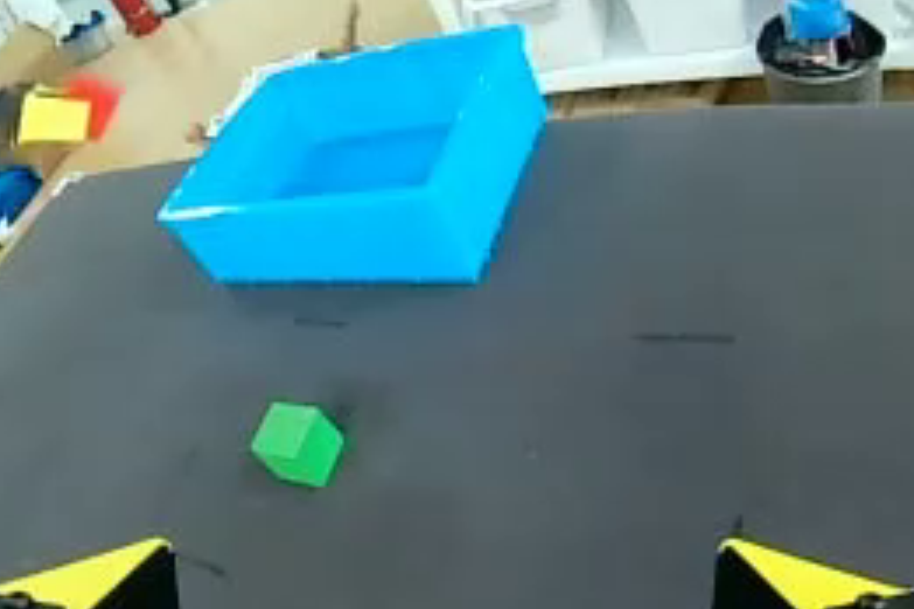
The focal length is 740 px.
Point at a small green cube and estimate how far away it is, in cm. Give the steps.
Pixel: (295, 442)
Endpoints: (260, 425), (339, 464)
Span in the image = √((339 - 260)² + (464 - 425)²) = 88 px
Real span ≈ 4.4 cm
Distance = focal length · real span / span in the image = 740 · 4.4 / 88 = 37.0 cm
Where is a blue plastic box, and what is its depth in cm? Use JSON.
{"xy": [365, 169], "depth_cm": 53.9}
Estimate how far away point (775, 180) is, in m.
0.38
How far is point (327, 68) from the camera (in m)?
0.53
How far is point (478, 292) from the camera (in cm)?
41.1
